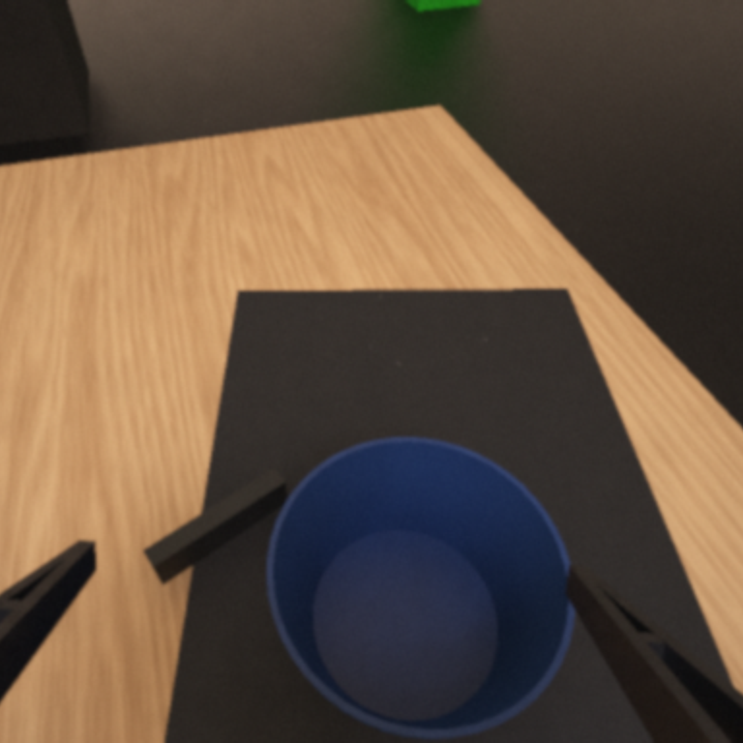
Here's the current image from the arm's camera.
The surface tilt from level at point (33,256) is 0°.
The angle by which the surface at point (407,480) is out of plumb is 13°.
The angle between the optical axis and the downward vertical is 42°.
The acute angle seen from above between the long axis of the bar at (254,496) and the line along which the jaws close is 40°.
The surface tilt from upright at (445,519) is 15°.
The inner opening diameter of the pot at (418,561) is 10 cm.
